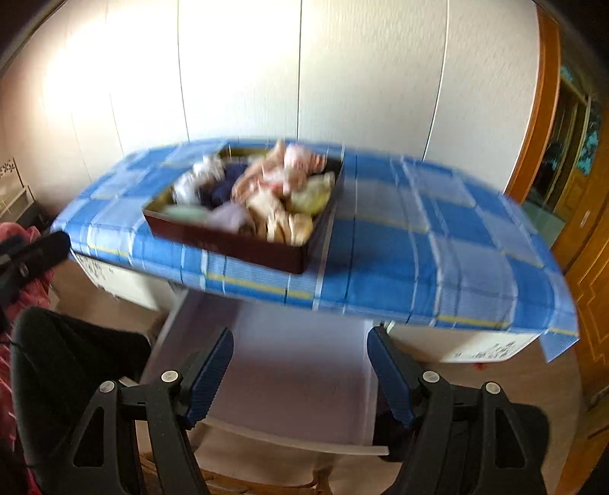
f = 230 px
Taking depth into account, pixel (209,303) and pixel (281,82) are 0.625 metres apart.
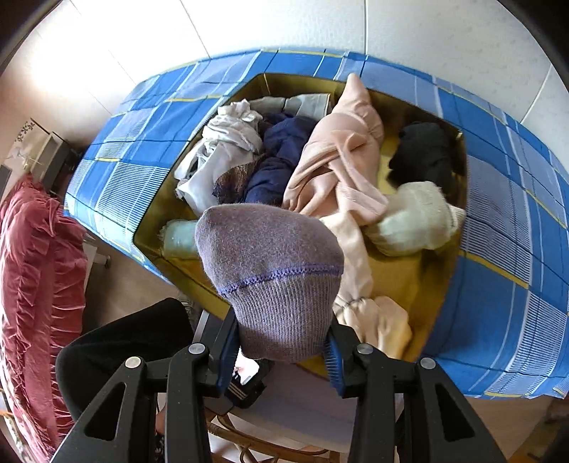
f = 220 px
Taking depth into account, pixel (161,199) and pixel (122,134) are 0.357 metres apart.
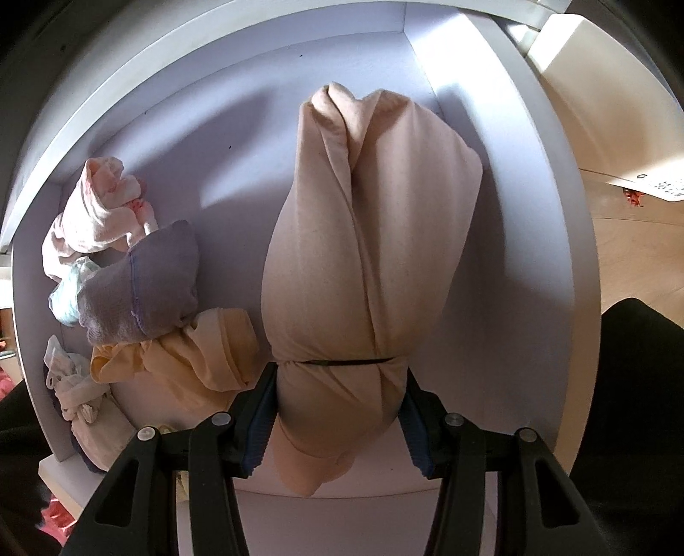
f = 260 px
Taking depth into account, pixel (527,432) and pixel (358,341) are 0.073 metres apart.
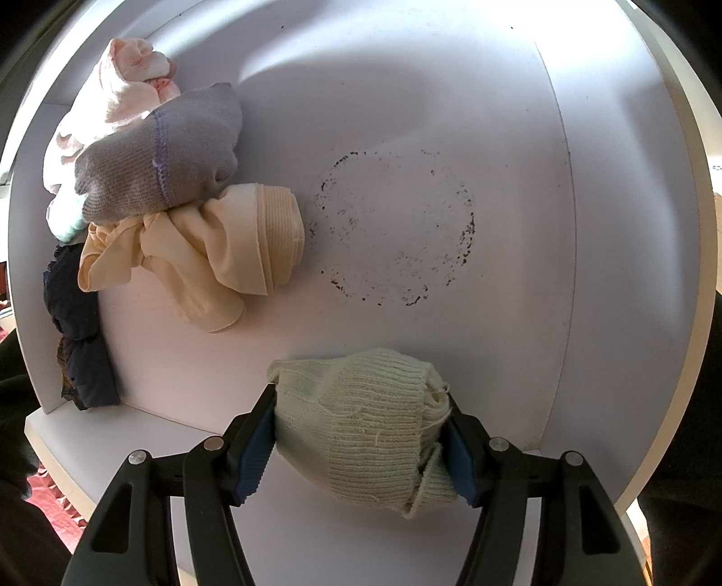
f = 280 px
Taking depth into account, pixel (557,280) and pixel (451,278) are 0.059 metres apart.
